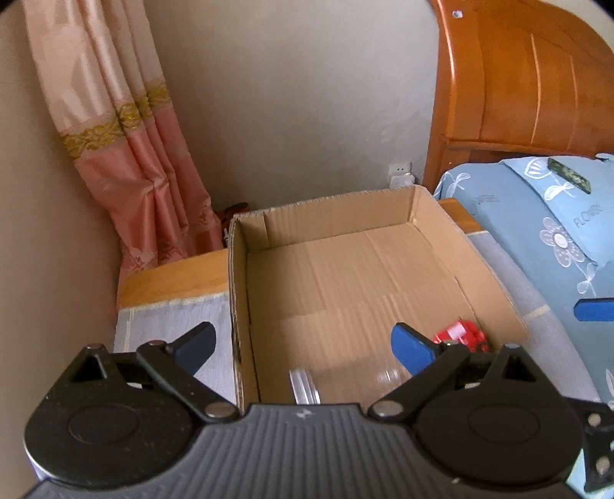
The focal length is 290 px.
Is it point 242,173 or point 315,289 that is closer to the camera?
point 315,289

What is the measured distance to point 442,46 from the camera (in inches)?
20.34

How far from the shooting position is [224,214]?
90.0 cm

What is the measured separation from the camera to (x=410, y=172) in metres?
0.929

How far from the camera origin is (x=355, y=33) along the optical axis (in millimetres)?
584

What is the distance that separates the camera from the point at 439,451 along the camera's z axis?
43mm

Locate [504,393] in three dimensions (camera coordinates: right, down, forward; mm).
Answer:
(53, 36, 56)

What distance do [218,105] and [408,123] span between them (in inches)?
22.94

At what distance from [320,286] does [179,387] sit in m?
0.262

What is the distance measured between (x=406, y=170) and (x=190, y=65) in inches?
30.26

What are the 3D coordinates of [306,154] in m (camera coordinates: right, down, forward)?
(0.005, -0.321, 0.842)

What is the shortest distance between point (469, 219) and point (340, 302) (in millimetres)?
272

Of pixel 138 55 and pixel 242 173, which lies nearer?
pixel 138 55

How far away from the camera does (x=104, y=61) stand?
0.947 feet

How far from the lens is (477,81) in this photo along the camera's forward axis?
532 mm

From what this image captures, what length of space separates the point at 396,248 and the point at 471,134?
0.544 metres

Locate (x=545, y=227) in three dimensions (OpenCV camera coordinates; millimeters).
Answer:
(591, -77, 512)

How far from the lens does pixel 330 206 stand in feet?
1.134

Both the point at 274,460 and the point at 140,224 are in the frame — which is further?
the point at 140,224

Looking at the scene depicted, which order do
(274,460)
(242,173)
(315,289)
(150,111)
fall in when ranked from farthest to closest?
(242,173), (150,111), (315,289), (274,460)

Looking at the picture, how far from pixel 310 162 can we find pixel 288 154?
77mm

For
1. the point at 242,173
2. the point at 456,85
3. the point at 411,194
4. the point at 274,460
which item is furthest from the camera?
the point at 242,173

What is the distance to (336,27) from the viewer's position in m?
0.569
